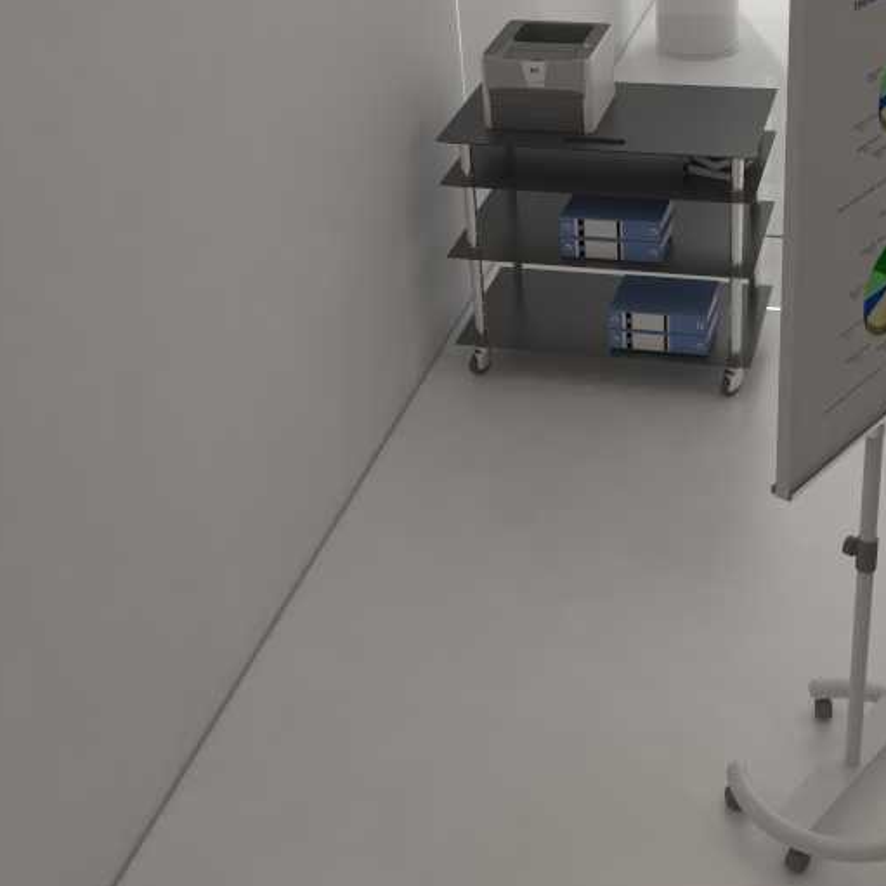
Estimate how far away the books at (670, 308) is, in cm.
503.4
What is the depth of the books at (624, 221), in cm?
491.0
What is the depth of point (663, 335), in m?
5.032
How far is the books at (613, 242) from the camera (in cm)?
494.7
